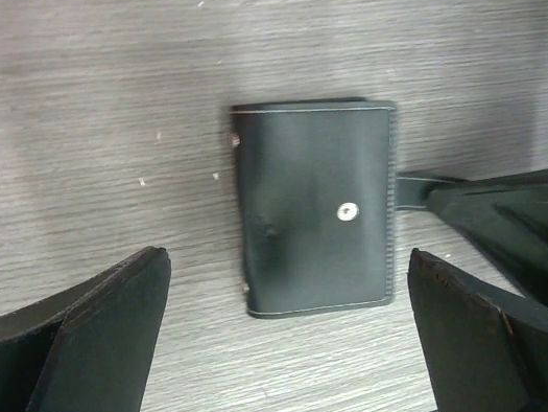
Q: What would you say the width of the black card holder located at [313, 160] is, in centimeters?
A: 8 centimeters
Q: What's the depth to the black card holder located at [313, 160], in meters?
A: 0.19 meters
